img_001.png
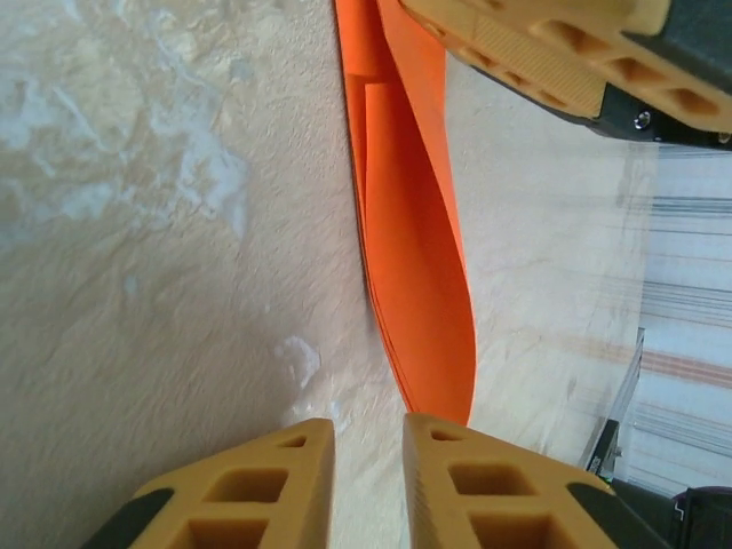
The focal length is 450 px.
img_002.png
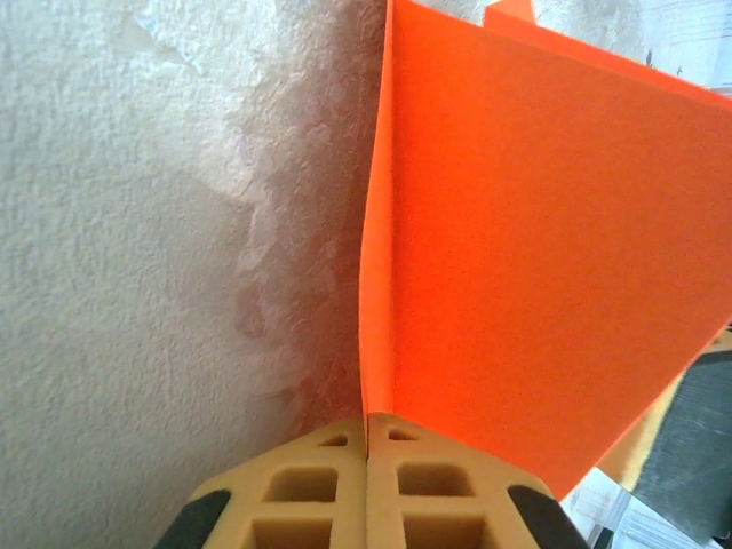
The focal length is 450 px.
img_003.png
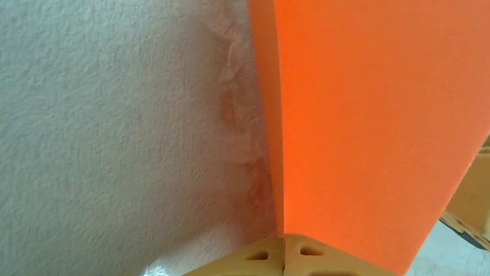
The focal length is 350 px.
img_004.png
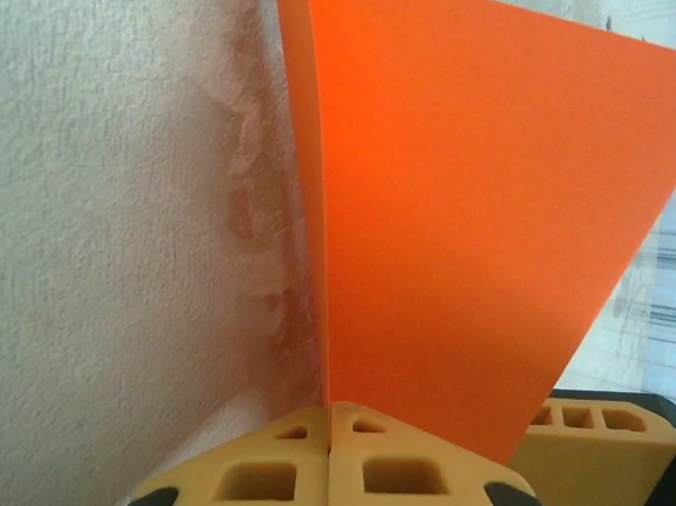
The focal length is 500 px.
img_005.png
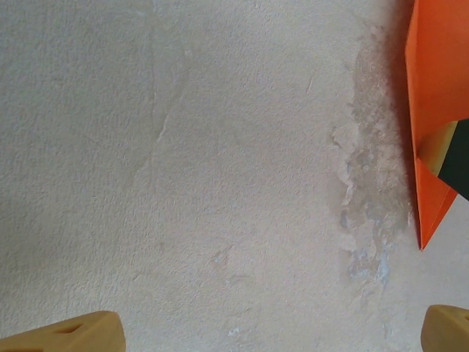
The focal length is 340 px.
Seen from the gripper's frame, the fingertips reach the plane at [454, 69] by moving 13.1 centimeters right, 4.9 centimeters up and 18.7 centimeters forward.
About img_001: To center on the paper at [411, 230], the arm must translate right.
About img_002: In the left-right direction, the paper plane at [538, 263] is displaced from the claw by 3.6 centimeters right.
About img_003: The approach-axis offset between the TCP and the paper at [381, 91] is 3.8 centimeters.
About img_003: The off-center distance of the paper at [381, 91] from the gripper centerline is 3.2 centimeters right.
